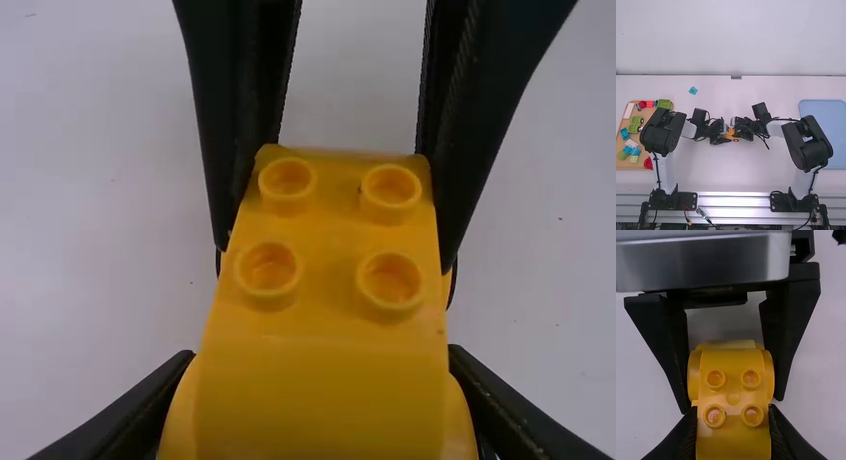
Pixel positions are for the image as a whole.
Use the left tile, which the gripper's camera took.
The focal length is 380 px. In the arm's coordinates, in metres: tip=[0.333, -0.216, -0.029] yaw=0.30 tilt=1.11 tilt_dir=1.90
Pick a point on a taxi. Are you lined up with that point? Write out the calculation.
Taxi: pixel (338, 311)
Spot straight below the gripper: (318, 369)
Gap right in the picture ≈ 0.006 m
Gap up in the picture ≈ -0.007 m (as if seen from straight overhead; perspective puts the point's pixel above the landing spot)
Picture right, in the arm's axes = (cos(yaw), sin(yaw)) = (cos(0.30), sin(0.30)) = (0.955, 0.296)
Picture up, in the arm's axes = (-sin(yaw), cos(yaw)) = (-0.296, 0.955)
Move = gap right × picture right + gap up × picture up = 0.006 × (0.955, 0.296) + (-0.007) × (-0.296, 0.955) = (0.008, -0.005) m
Goal = tip + move = (0.333, -0.216) + (0.008, -0.005) = (0.341, -0.221) m
Distance to move = √(0.008² + (-0.005)²) = 0.009 m
Lined up (within 0.02 m)? 0.009 < 0.02, so yes
